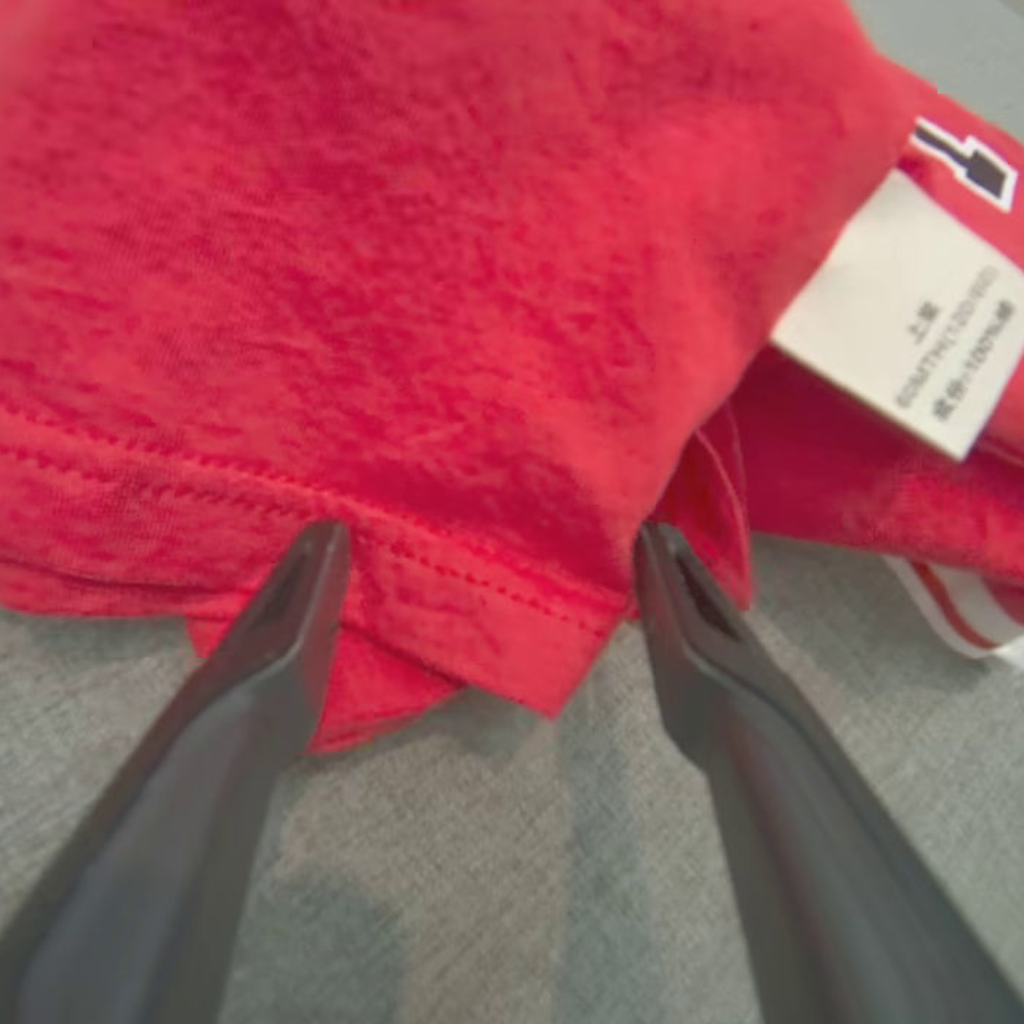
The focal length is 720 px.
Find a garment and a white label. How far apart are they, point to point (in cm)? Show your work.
Garment: at (354, 261), depth ≈ 9.0 cm
White label: at (908, 324), depth ≈ 9.3 cm
Gap across the image ≈ 7.3 cm
Depth gap = 9.3 − 9.0 = 0.3 cm
Straight-line distance = √(gap across the image² + depth gap²) = √(7.3² + 0.3²) = 7.3 cm
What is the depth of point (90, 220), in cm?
8.5
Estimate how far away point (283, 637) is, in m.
0.081
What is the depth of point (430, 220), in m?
0.087
